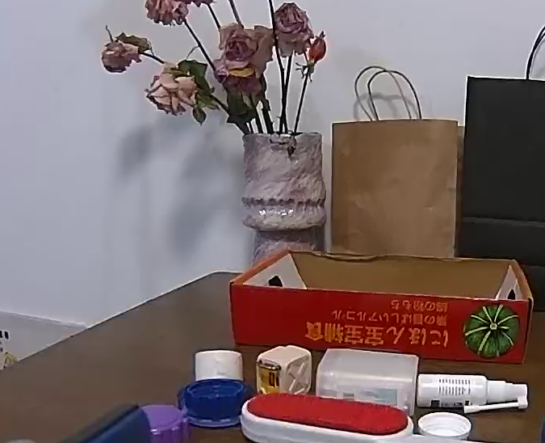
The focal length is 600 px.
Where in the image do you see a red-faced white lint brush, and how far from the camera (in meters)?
(347,425), 0.404 meters

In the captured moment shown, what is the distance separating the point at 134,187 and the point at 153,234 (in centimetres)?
9.9

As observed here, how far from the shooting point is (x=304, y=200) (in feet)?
2.986

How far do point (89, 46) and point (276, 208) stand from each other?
58.3cm

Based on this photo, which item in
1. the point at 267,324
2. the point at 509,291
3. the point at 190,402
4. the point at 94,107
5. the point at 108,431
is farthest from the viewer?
the point at 94,107

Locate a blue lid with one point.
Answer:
[211, 402]

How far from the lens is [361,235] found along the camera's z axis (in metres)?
0.924

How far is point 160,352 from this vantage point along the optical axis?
0.649 m

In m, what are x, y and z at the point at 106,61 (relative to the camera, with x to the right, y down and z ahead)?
(-0.275, -0.262, 0.939)

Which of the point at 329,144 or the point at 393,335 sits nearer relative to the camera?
the point at 393,335

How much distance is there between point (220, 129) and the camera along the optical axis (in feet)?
3.517

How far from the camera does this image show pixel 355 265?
84.6 cm

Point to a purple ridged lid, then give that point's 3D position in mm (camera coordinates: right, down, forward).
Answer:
[167, 427], at (-83, 154, 434)

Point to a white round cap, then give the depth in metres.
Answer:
(444, 425), 0.419 metres

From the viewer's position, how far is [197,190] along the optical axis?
3.622 feet

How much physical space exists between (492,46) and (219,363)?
2.154 ft

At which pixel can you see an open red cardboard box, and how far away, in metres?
(381, 324), 0.616 metres

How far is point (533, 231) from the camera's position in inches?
30.35

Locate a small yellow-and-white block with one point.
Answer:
(284, 370)

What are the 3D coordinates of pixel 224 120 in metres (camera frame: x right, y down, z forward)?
(-0.087, -0.182, 1.068)

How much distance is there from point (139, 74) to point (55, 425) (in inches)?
31.66

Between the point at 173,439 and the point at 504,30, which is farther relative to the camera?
the point at 504,30

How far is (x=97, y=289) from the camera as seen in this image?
1.230 m
